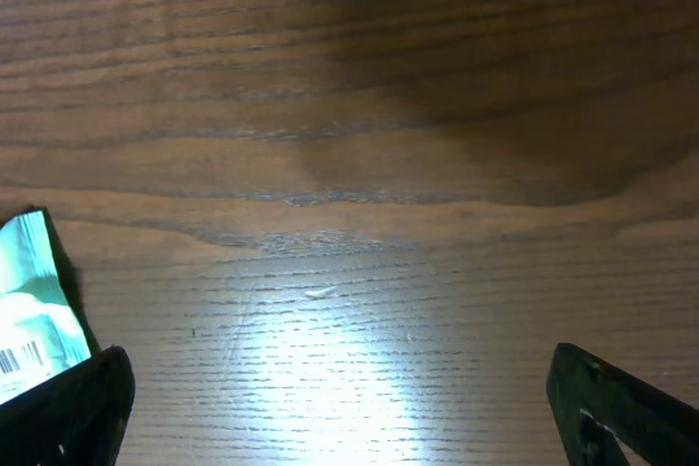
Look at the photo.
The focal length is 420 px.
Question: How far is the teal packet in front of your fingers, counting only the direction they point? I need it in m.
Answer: 0.073 m.

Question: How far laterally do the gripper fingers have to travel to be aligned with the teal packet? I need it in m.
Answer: Left 0.144 m.

